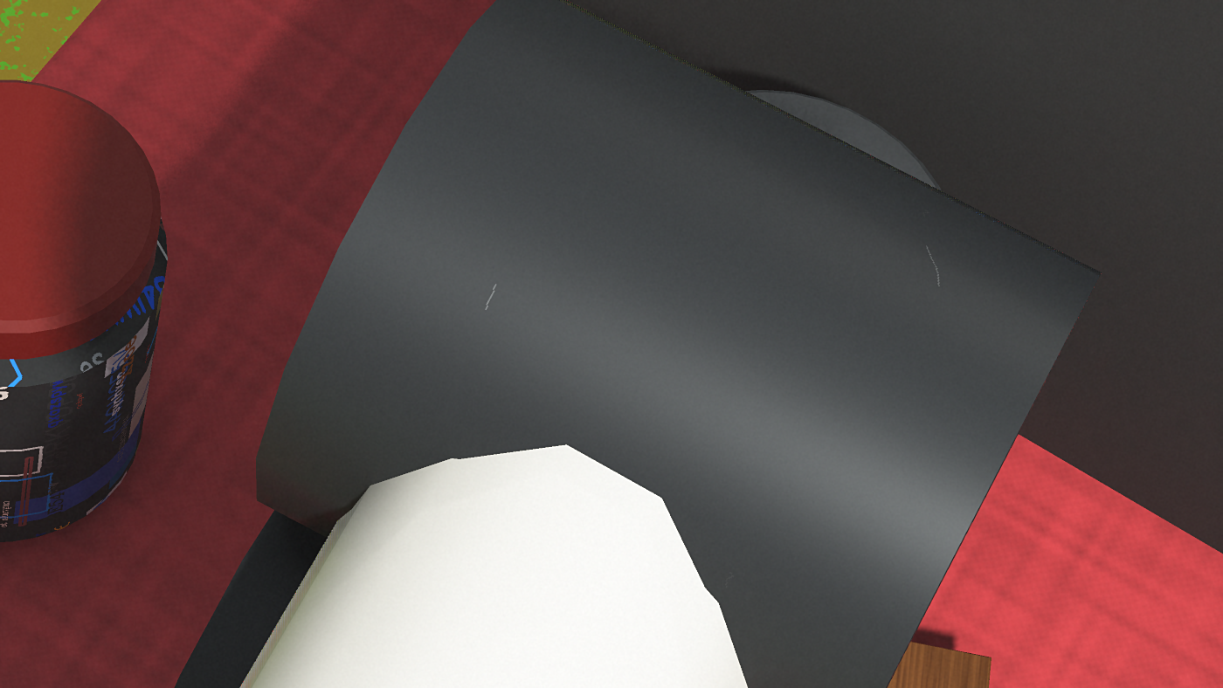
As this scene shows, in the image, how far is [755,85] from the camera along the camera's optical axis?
98.1 cm

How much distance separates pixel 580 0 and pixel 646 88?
1.112 feet

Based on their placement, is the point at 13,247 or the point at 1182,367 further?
the point at 1182,367

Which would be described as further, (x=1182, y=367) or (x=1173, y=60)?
(x=1182, y=367)

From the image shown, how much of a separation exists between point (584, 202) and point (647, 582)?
5.9 centimetres

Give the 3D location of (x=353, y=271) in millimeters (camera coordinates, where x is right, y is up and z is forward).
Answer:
(-40, 11, 637)

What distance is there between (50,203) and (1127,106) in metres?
0.238

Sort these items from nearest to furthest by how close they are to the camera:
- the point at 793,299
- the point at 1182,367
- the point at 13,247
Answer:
the point at 793,299 → the point at 13,247 → the point at 1182,367

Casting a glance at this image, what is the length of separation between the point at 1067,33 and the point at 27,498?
0.845ft

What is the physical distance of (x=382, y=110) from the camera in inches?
41.20

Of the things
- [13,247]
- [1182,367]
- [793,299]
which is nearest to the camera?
[793,299]

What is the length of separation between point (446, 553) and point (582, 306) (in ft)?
0.142

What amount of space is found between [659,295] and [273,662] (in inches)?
3.24

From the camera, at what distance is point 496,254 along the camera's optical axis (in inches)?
25.04

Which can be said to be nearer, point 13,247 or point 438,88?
point 438,88

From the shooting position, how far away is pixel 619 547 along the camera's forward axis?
0.631 m

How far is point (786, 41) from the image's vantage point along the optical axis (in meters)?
0.962

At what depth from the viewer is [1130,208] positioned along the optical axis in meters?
0.942

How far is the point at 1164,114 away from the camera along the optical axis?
912 millimetres

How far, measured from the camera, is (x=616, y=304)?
0.634 m

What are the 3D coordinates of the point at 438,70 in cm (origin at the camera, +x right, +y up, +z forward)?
(-4.4, 7.0, 105.6)

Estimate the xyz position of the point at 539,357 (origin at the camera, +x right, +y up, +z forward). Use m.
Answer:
(-0.011, -0.002, 0.634)

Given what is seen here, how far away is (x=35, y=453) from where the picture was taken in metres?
0.926
